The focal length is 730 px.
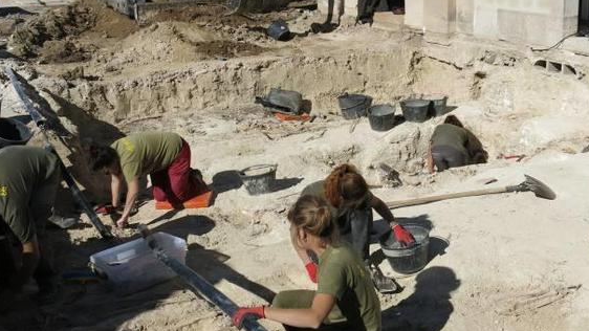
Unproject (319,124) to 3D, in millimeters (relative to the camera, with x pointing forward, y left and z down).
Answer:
(12047, -409, -686)

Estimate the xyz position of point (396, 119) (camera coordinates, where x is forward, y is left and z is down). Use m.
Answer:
(11.95, -1.68, -0.75)

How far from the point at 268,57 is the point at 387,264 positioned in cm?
720

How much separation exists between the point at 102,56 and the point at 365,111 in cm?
531

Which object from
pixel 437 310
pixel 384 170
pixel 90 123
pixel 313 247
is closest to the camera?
pixel 313 247

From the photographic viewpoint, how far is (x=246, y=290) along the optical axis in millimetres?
6494

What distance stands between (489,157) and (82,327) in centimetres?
669

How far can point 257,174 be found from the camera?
8795 mm

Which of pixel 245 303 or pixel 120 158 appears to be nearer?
pixel 245 303

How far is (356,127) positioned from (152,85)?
3.51 m

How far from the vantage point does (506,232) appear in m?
6.88

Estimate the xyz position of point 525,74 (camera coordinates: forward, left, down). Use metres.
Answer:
(11.17, -3.57, -1.40)

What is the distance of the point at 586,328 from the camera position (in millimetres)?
5397

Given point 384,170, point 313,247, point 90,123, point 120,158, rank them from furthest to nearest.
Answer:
point 90,123, point 384,170, point 120,158, point 313,247

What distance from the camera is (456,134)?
956 cm

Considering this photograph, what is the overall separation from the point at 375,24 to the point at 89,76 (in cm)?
627

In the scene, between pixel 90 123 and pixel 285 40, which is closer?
pixel 90 123

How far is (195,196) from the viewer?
28.9ft

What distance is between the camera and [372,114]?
37.0 ft

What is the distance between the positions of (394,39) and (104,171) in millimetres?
7926

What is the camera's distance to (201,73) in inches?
493

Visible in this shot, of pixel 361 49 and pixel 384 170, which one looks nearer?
pixel 384 170

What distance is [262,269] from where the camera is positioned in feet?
22.7
